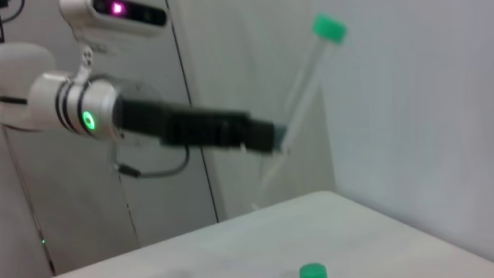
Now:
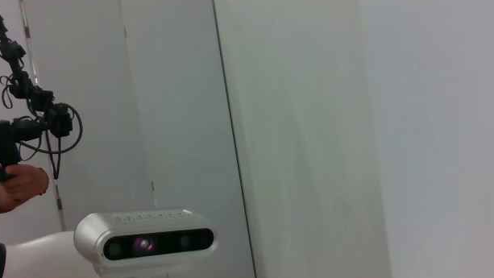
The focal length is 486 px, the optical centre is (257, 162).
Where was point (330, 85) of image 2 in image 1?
out of view
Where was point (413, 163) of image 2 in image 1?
[344, 24]
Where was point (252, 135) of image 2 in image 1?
[192, 27]
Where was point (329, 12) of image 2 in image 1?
out of view
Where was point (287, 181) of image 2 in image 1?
[230, 71]
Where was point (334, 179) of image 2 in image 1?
[276, 62]
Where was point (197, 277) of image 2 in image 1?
[149, 174]
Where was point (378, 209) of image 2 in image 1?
[317, 86]
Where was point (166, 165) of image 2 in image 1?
[105, 63]
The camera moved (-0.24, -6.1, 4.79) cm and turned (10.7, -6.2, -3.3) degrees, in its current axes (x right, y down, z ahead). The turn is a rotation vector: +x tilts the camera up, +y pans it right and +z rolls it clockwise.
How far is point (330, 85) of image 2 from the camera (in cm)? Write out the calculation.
Same point in image 1: out of view, so can't triangulate
Estimated depth ≈ 122.7 cm
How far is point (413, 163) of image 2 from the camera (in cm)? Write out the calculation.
Same point in image 1: (344, 24)
Lens distortion: small
With the camera's turn undone = (344, 24) rotated by (-10.7, 6.2, 3.3) degrees = (401, 123)
Shift in y = 123 - 163 = -40 px
Pixels from centre = 123 - 162 = -39 px
Depth = (focal length · move down - pixels from centre · move ahead) / shift = (486 · (-6.1) - (-39) · 4.79) / (-40) = (-2964.6 - (-186.81)) / (-40) = -2777.79 / (-40) = 69.4 cm
